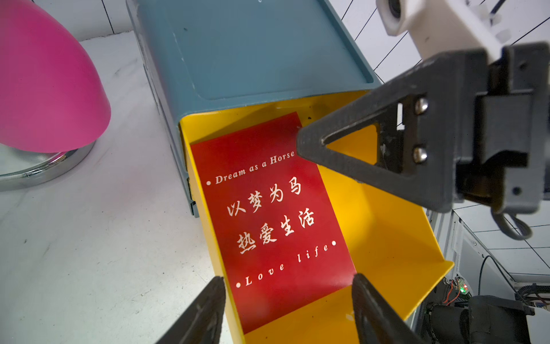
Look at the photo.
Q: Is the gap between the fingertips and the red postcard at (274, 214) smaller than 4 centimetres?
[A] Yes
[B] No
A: [B] No
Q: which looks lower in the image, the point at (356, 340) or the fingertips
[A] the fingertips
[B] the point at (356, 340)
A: [B] the point at (356, 340)
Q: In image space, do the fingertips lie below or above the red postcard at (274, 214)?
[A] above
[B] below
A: [B] below
